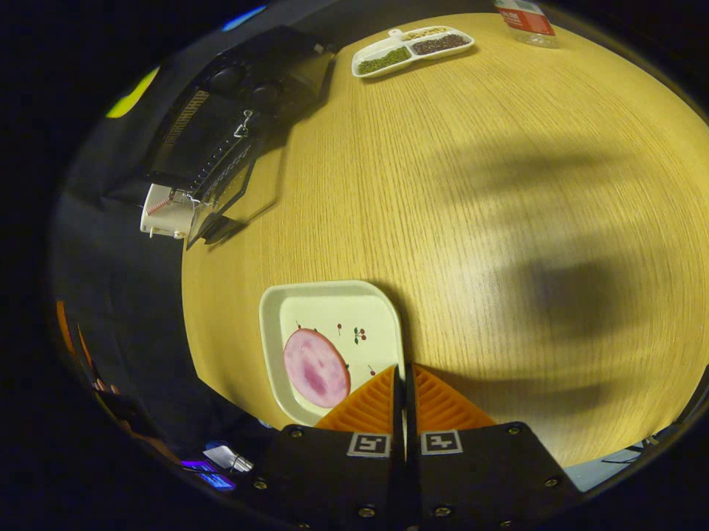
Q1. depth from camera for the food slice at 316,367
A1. 6.8 in.

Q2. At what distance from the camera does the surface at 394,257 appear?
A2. 5.8 in.

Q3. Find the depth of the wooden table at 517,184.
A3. 4.0 in.

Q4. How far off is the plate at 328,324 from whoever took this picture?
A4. 6.8 in.

